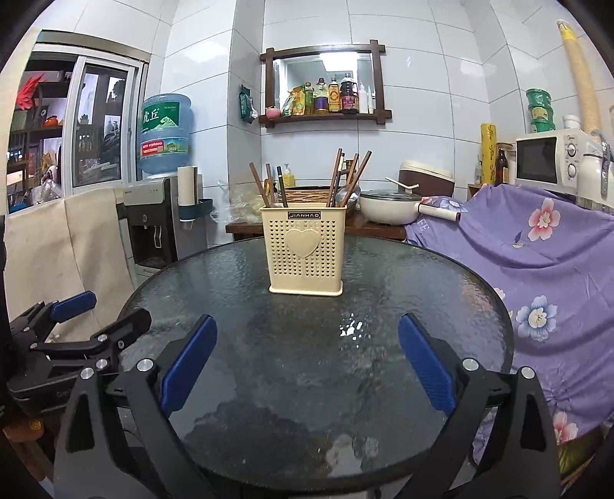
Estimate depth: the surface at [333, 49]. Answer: 103.9 centimetres
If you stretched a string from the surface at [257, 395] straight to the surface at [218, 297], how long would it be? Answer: 24.4 centimetres
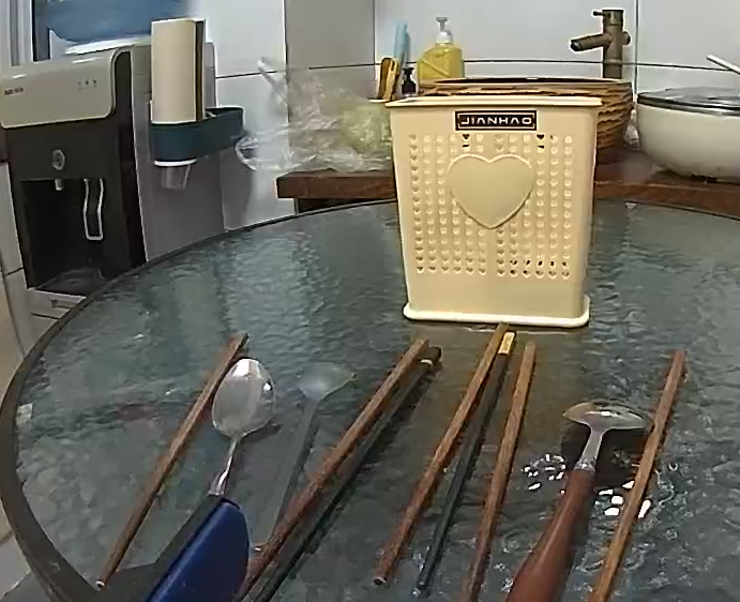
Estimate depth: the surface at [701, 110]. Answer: 85.4 centimetres
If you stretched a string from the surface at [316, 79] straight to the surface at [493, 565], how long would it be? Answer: 105.4 centimetres
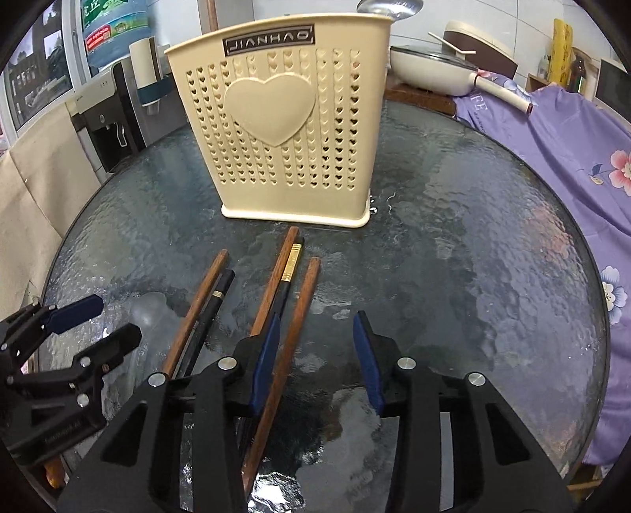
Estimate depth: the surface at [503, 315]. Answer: 13.8 centimetres
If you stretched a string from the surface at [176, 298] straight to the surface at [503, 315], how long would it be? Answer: 24.9 centimetres
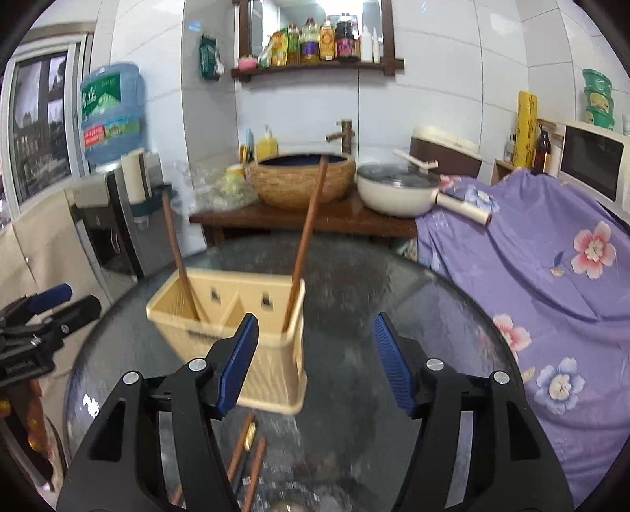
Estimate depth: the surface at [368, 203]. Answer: 73.9 centimetres
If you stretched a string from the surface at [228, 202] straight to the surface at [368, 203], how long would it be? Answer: 49.3 centimetres
